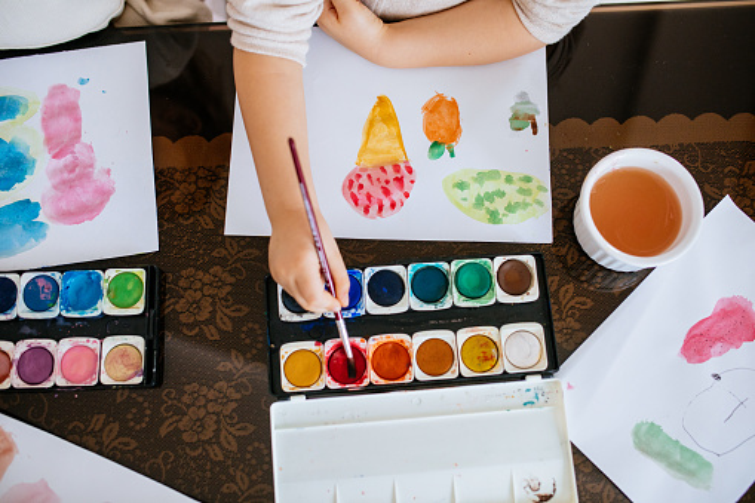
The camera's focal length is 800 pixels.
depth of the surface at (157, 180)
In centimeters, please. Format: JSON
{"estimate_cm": 67.9}
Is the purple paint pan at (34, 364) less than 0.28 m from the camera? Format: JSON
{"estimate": false}
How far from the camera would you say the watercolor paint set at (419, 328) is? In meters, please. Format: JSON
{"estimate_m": 0.627}
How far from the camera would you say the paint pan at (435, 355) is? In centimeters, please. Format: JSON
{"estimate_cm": 62.2}
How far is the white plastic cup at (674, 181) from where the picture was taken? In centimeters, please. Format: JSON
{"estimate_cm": 61.4}
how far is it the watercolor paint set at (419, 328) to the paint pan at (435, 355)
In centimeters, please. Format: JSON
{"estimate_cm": 2.4}
